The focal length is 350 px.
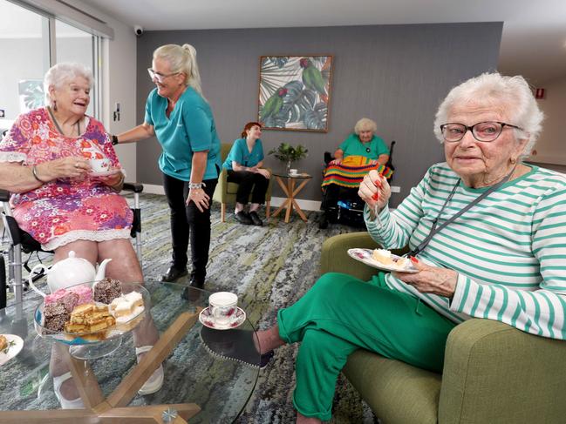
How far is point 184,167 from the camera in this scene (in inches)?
79.0

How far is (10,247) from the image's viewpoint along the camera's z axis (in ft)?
4.92

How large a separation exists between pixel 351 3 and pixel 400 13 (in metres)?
0.65

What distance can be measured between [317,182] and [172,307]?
389 centimetres

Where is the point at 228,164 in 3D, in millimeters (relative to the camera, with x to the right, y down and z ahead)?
(-654, -571, 4145)

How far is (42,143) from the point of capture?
155cm

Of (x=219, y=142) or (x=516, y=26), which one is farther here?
(x=516, y=26)

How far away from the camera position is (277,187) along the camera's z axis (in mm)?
5051

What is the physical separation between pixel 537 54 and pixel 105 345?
7.15m

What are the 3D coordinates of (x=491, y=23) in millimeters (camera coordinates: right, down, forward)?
(2438, -2213, 4070)

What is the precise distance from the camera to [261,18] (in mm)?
4352

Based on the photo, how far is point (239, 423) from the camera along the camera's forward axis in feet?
3.89

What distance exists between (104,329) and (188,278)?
1510 mm

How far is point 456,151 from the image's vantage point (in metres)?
1.03

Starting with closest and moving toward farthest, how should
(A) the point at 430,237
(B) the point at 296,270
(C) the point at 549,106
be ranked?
(A) the point at 430,237
(B) the point at 296,270
(C) the point at 549,106

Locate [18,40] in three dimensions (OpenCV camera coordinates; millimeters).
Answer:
(-3218, -2092, 4238)

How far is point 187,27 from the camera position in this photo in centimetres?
485

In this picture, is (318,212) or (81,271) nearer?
(81,271)

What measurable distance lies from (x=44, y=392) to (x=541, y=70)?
9.19 meters

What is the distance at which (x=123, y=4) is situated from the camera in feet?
13.5

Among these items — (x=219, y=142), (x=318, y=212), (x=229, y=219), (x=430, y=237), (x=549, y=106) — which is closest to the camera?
(x=430, y=237)

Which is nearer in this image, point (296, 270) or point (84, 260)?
point (84, 260)

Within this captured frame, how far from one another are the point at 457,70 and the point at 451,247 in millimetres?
4081
